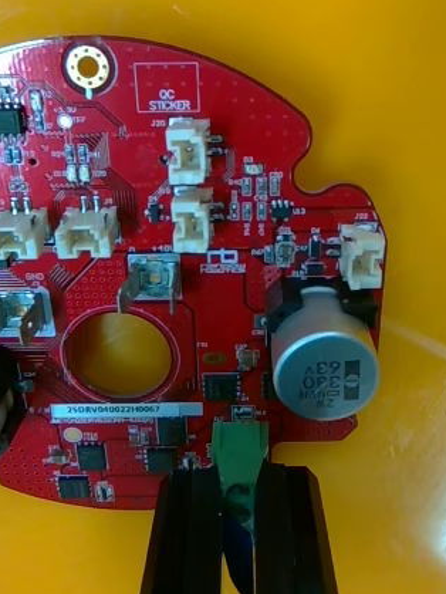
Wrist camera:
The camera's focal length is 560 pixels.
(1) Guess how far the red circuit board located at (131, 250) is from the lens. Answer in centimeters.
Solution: Maybe 9.2 centimeters.
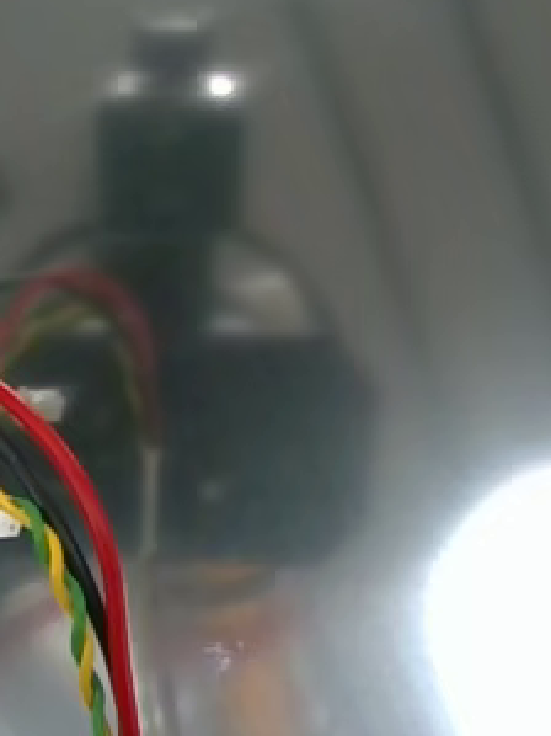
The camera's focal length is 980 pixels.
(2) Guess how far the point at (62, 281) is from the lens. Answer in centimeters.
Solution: Maybe 14.2 centimeters.
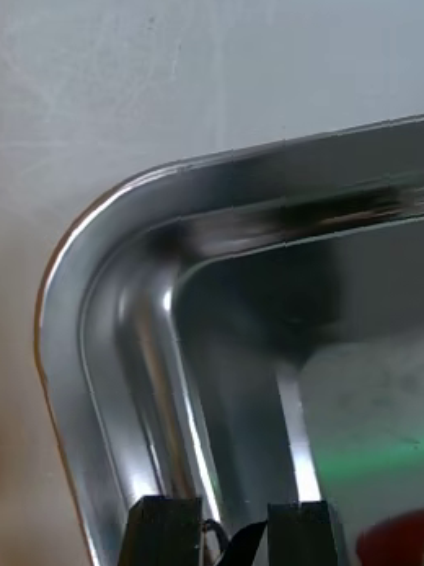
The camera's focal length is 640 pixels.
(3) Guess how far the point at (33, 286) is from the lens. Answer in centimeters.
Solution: Maybe 17.2 centimeters.
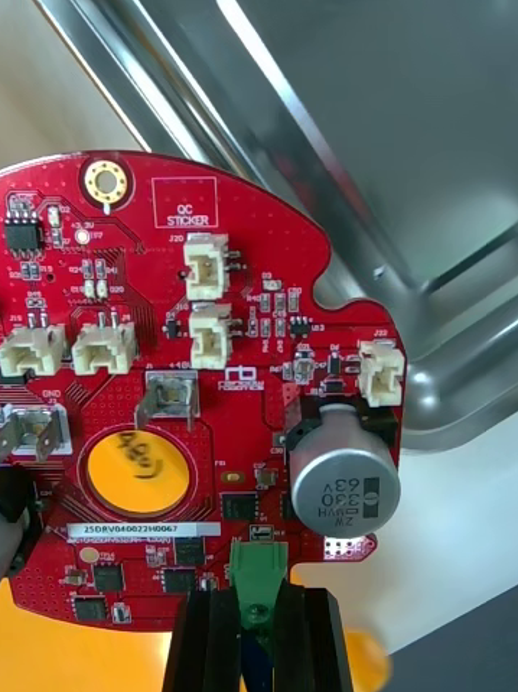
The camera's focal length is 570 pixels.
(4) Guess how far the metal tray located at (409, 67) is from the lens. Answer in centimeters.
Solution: Maybe 21.6 centimeters.
